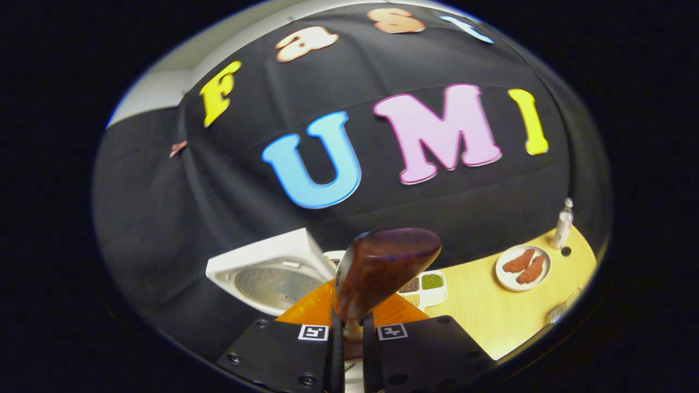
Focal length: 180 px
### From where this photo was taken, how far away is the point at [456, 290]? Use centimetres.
38.9 cm

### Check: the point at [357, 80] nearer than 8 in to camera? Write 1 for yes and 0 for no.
0

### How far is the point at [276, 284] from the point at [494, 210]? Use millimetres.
700 mm

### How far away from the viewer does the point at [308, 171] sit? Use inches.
21.5 in

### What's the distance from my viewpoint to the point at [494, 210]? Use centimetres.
47.6 cm

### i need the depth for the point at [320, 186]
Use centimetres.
55.8 cm

